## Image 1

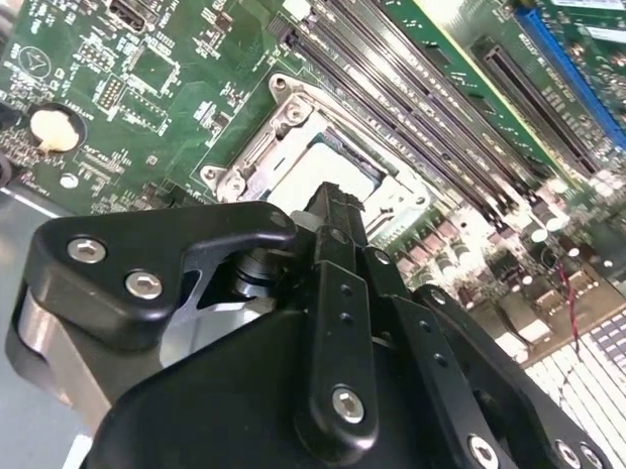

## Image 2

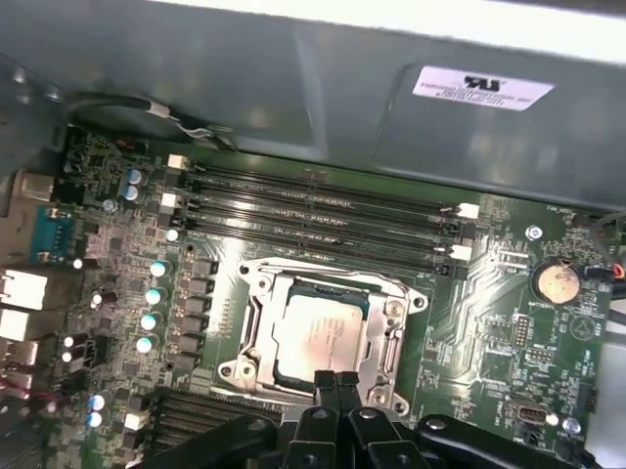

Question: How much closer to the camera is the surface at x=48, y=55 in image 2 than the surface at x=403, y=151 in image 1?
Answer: 65 millimetres

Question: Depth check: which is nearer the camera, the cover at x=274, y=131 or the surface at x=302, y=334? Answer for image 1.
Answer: The surface at x=302, y=334

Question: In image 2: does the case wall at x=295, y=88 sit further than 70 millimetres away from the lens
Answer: Yes

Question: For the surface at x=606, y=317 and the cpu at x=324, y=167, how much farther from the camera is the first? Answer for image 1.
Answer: 29 millimetres

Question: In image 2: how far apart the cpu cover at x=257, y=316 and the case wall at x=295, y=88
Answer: 123 millimetres

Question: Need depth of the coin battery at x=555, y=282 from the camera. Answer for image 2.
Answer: 194 millimetres

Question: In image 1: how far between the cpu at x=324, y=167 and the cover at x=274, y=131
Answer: 29 millimetres

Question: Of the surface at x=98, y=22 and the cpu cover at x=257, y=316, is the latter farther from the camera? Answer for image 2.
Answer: Yes

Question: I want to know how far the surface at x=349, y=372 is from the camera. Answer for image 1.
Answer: 69 millimetres

